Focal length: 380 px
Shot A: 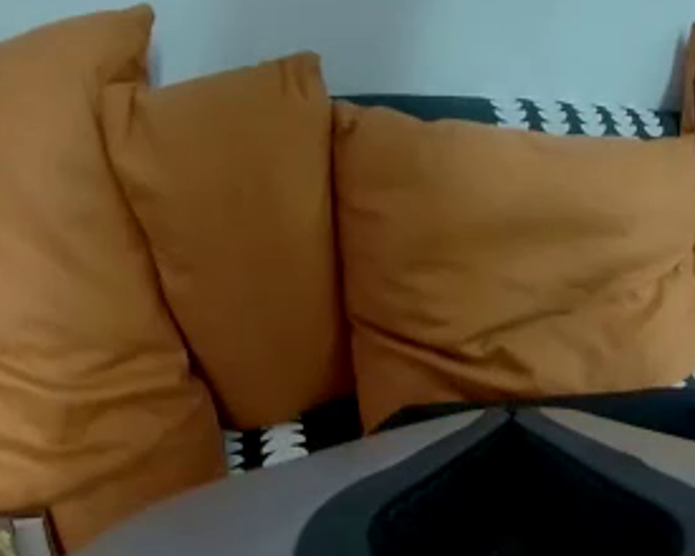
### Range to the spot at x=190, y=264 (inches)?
13.2 inches

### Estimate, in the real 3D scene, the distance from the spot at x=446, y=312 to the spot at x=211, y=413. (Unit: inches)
9.8 inches

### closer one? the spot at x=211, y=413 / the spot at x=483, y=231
The spot at x=483, y=231

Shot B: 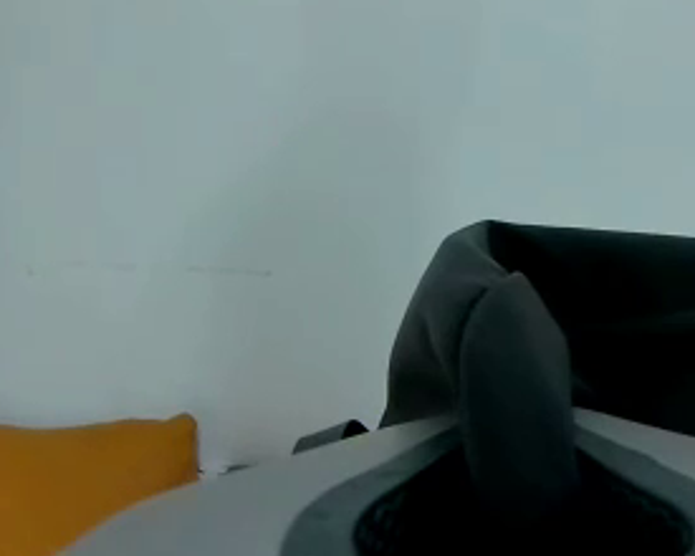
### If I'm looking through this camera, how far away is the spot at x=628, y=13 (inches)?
17.4 inches

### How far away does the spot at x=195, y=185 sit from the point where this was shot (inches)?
18.6 inches

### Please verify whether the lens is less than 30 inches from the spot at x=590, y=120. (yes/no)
Yes

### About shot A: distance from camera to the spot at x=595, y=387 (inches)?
12.6 inches

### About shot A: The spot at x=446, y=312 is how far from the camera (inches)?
13.4 inches

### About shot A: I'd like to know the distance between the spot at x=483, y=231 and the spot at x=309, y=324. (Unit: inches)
7.3 inches

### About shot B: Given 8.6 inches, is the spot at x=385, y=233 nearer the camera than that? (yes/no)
No

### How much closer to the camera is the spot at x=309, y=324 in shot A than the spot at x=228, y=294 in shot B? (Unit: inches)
5.2 inches

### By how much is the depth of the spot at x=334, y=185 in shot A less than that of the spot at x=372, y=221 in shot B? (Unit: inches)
5.9 inches

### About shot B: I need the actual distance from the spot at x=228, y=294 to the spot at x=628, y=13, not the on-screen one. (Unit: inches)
30.8 inches

